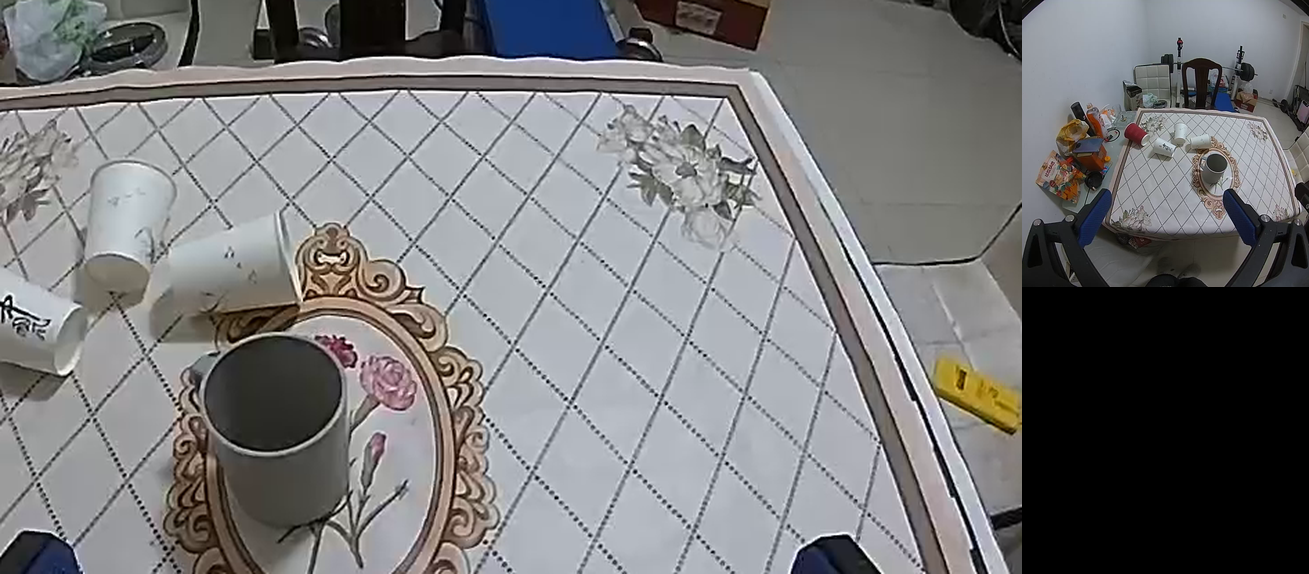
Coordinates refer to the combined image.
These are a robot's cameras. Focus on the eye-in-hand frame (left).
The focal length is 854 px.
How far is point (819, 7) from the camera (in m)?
2.507
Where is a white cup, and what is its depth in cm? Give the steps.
Location: (125, 223)
Endpoints: (115, 293), (139, 161)
Size in pixels = √((139 − 115)² + (293 − 161)²) = 134 px
Physical size ≈ 10.6 cm
Distance = focal length × physical size / size in pixels = 854 × 10.6 / 134 = 67.6 cm
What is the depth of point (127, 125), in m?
0.786
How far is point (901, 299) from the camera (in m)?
1.090
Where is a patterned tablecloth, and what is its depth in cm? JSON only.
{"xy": [579, 465], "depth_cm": 56.1}
